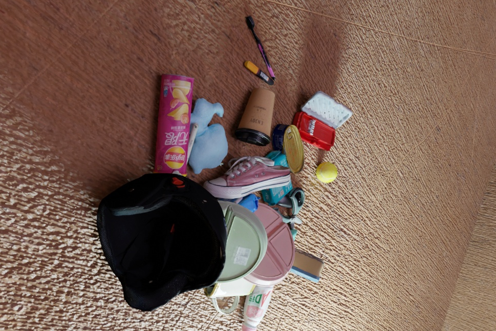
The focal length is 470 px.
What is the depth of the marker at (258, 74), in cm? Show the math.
Opposite edges: (244, 61), (273, 84)
Actual size across the line of sight: about 9.4 cm
Apparent size = sqrt((273 - 244)^2 + (84 - 61)^2) = 37 px
Depth = focal length * actual size / apparent size = 470 * 9.4 / 37 = 119.4 cm
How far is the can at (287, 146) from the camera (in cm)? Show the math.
Opposite edges: (292, 124), (294, 173)
Actual size across the line of sight: about 13.6 cm
Apparent size = sqrt((294 - 292)^2 + (173 - 124)^2) = 49 px
Depth = focal length * actual size / apparent size = 470 * 13.6 / 49 = 130.4 cm
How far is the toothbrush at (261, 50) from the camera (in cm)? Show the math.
Opposite edges: (247, 16), (272, 79)
Actual size across the line of sight: about 17.5 cm
Apparent size = sqrt((272 - 247)^2 + (79 - 16)^2) = 68 px
Depth = focal length * actual size / apparent size = 470 * 17.5 / 68 = 121.0 cm
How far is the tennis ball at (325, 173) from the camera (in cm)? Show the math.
Opposite edges: (315, 172), (337, 172)
Actual size across the line of sight: about 6.9 cm
Apparent size = 337 - 315 = 22 px
Depth = focal length * actual size / apparent size = 470 * 6.9 / 22 = 147.4 cm
